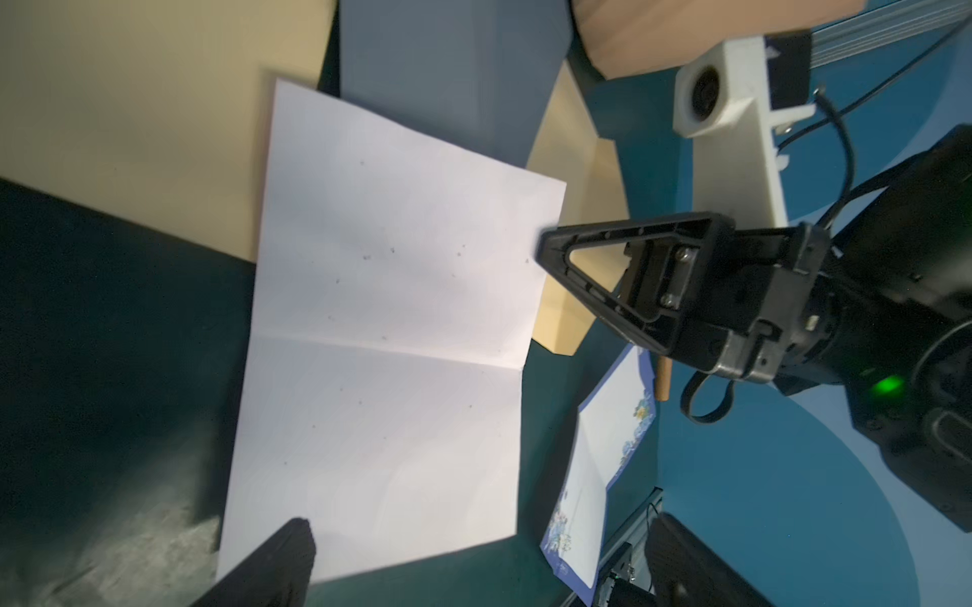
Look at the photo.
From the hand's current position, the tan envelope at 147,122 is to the left.
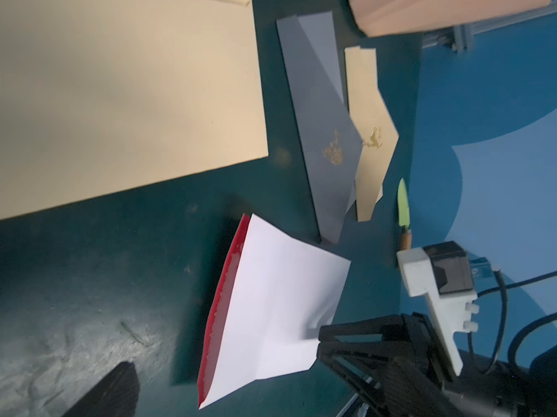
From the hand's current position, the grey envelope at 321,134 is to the right.
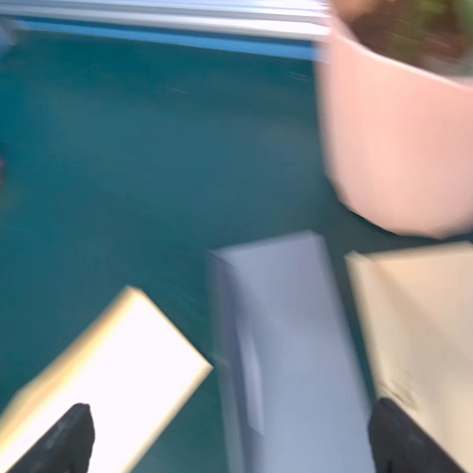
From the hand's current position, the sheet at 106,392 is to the left.
